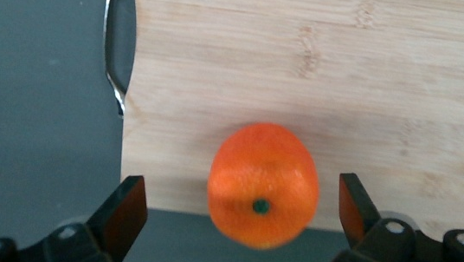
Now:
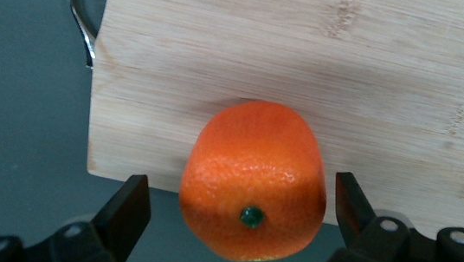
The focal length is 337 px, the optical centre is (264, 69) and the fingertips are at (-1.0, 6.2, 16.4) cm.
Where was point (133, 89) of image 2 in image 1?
[155, 131]
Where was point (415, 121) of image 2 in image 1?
[374, 136]
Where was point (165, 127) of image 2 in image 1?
[181, 158]
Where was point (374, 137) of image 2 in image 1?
[345, 152]
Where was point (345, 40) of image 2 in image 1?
[312, 78]
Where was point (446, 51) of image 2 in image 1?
[388, 80]
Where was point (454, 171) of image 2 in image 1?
[412, 174]
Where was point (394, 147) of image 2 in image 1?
[362, 159]
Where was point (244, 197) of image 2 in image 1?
[255, 192]
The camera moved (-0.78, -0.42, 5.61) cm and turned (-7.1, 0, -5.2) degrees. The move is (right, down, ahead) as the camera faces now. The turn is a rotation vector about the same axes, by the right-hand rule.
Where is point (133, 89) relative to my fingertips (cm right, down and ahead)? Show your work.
Match in image 1: (155, 131)
Lens distortion: small
With the camera's turn undone = (155, 131) rotated by (7.1, 0, 5.2) degrees = (153, 79)
Disparity in x = 153 - 133 = 20 px
Pixels from centre = 153 - 264 = -111 px
Depth = (focal length * move right - pixels from centre * move ahead) / disparity = (337 * (-0.78) - (-111) * 5.61) / 20 = (-262.86 - (-622.71)) / 20 = 359.85 / 20 = 18.0 cm
Right of the camera = (x - centre x) * depth / focal length = (133 - 264) * 18.0 / 337 = -7.0 cm
Down from the camera = (y - centre y) * depth / focal length = (89 - 69) * 18.0 / 337 = 1.1 cm
Offset = (right, down, depth) - fingertips = (-7.0, 1.1, 18.0) - (-1.0, 6.2, 16.4) = (-6.0, -5.1, 1.6) cm
Between the fingers? no
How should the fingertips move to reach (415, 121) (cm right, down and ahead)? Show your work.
Match in image 1: (374, 136)
Lens distortion: small
With the camera's turn undone = (374, 136) rotated by (7.1, 0, 5.2) degrees = (367, 103)
Disparity in x = 367 - 415 = -48 px
Pixels from centre = 367 - 264 = 103 px
Depth = (focal length * move right - pixels from centre * move ahead) / disparity = (337 * (-0.78) - 103 * 5.61) / (-48) = (-262.86 - 577.83) / (-48) = -840.69 / (-48) = 17.5 cm
Right of the camera = (x - centre x) * depth / focal length = (415 - 264) * 17.5 / 337 = 7.8 cm
Down from the camera = (y - centre y) * depth / focal length = (121 - 69) * 17.5 / 337 = 2.7 cm
Offset = (right, down, depth) - fingertips = (7.8, 2.7, 17.5) - (-1.0, 6.2, 16.4) = (8.8, -3.5, 1.1) cm
Between the fingers? no
